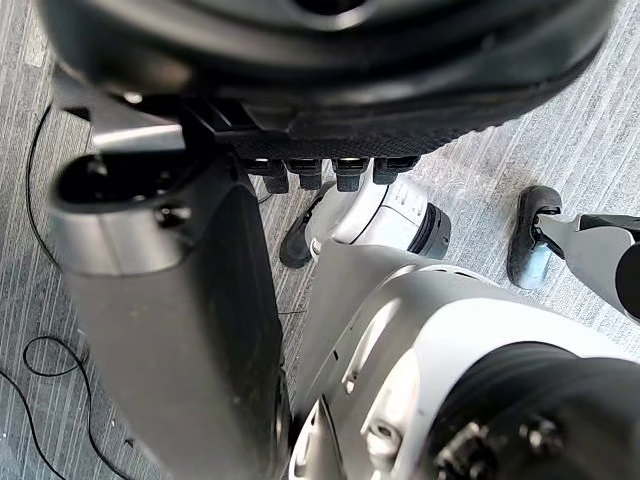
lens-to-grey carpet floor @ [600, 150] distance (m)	0.57
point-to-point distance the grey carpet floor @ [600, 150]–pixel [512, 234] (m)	0.22
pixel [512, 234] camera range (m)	0.61
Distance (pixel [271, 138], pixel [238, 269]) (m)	0.03
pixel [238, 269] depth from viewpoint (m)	0.06
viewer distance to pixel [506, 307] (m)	0.11
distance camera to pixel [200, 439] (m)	0.06
